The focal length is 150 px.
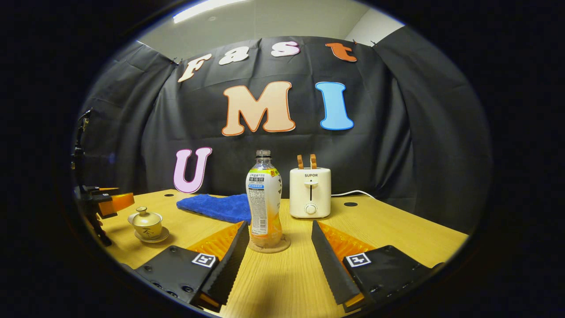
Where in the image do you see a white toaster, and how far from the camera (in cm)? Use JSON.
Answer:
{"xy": [310, 192], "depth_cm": 41.7}

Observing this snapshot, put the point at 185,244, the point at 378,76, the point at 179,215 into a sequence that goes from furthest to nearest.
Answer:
the point at 378,76
the point at 179,215
the point at 185,244

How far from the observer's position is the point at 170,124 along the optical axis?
0.754 m

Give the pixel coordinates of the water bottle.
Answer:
[263, 199]

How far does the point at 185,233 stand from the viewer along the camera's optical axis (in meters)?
0.258

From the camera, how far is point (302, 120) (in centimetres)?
67.4

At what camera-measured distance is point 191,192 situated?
0.697m

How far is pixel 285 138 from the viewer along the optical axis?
0.689 meters

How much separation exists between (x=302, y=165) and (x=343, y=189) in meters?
0.309

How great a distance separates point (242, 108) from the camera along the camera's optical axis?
2.265 ft

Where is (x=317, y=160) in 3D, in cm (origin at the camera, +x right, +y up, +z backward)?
(16.1, 1.3, -67.7)

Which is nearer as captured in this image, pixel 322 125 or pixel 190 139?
pixel 322 125

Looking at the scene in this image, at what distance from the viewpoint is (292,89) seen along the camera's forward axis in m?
0.668

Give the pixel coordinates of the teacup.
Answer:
(147, 225)

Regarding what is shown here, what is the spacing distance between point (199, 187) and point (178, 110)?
0.662 metres

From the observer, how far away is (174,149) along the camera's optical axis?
757 mm

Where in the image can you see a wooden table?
(397,233)

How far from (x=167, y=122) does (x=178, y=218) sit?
86.3 centimetres

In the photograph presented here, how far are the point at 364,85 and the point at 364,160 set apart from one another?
0.503 metres

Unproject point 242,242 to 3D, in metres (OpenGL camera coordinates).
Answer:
(-0.038, -0.083, -0.107)

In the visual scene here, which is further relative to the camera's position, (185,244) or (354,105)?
(354,105)

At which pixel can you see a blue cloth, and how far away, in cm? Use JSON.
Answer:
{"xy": [214, 206], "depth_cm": 41.8}

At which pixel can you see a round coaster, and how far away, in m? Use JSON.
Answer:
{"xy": [269, 245], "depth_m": 0.248}
